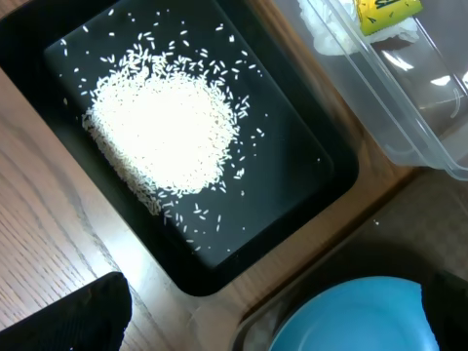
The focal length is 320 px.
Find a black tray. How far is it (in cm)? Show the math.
Pixel: (292, 211)
Edge pixels: (86, 173), (266, 33)
Span in the image = sqrt((266 - 86)^2 + (173 - 33)^2) = 228 px
Actual span ≈ 20.6 cm
Distance from the camera = focal length * actual span / span in the image = 320 * 20.6 / 228 = 28.9 cm
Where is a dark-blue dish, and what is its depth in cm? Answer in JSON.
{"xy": [360, 317], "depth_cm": 31.3}
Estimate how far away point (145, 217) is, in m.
0.28
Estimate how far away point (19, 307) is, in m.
0.27
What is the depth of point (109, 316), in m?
0.08
